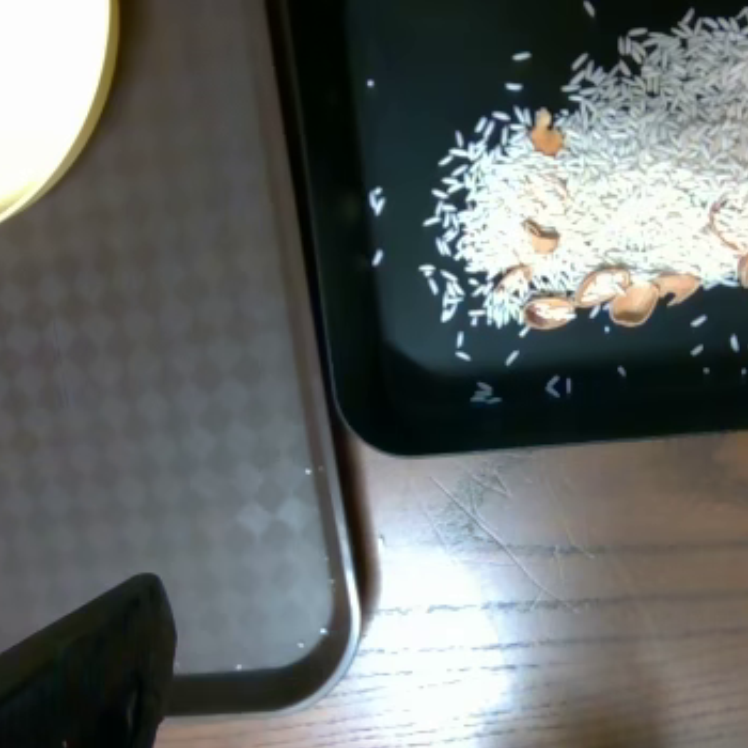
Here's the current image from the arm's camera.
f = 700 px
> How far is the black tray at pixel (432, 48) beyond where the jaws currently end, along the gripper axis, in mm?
215 millimeters
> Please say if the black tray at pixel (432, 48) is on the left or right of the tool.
left
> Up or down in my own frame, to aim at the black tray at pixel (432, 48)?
up
